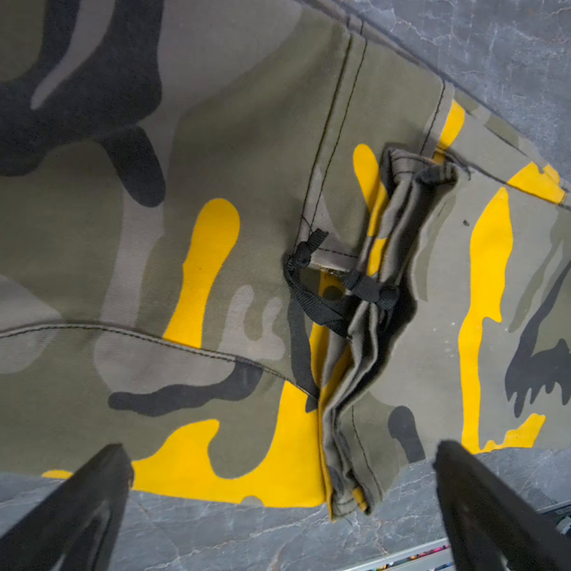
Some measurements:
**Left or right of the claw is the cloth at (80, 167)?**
The cloth at (80, 167)? left.

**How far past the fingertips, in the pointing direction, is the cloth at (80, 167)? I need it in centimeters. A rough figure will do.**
I'd say 6 centimeters.

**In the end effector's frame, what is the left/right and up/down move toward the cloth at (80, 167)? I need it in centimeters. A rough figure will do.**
You'd move 7 centimeters to the left and 7 centimeters up.

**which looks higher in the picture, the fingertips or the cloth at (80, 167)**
The cloth at (80, 167) is higher in the picture.

